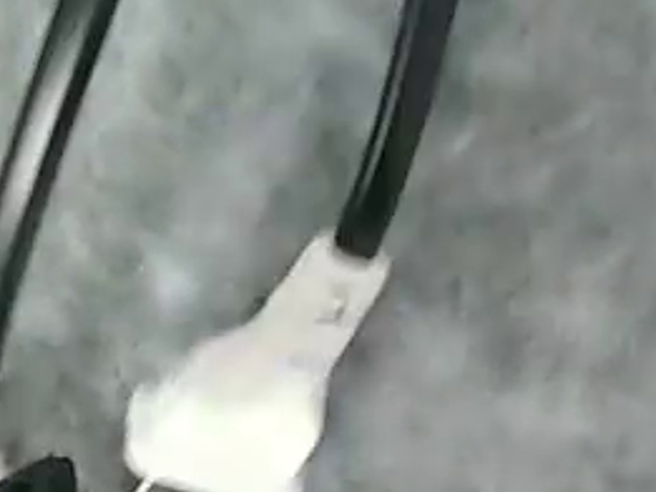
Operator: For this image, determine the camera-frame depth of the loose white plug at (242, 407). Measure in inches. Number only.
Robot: 5.6
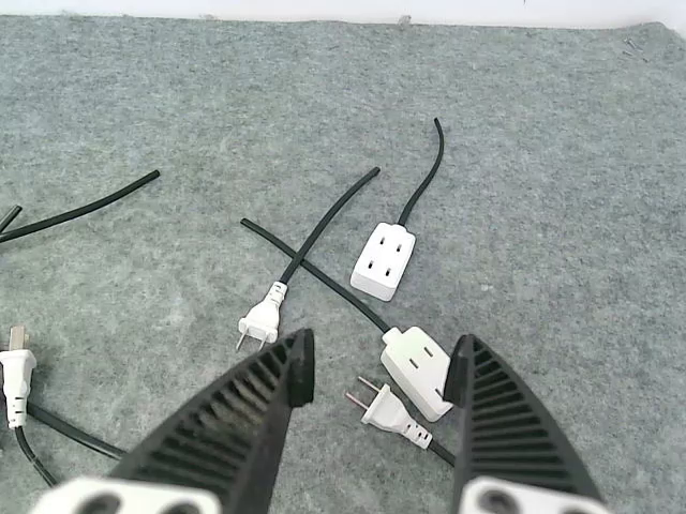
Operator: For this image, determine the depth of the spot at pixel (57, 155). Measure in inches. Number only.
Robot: 13.8
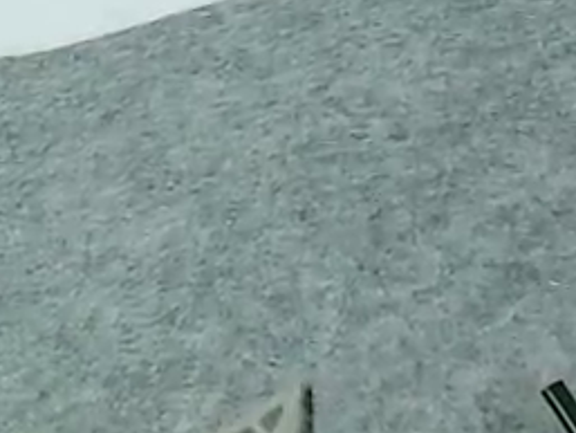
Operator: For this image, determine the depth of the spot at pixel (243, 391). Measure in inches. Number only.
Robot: 10.5
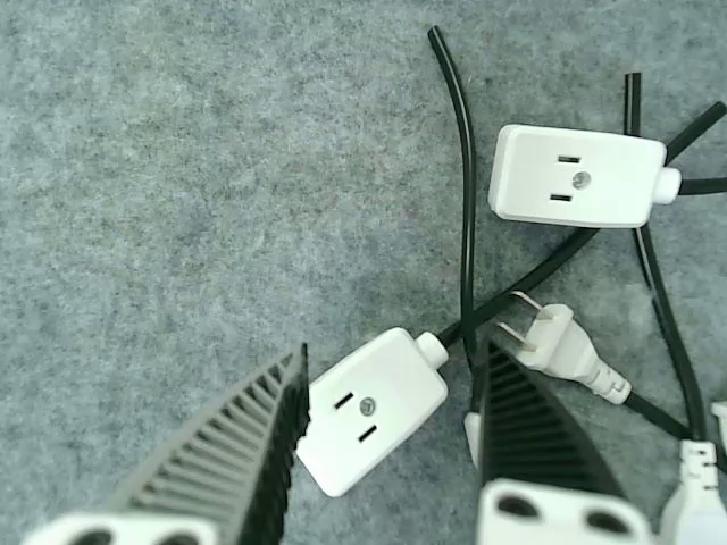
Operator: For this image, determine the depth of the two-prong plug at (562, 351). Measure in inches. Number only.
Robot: 6.6
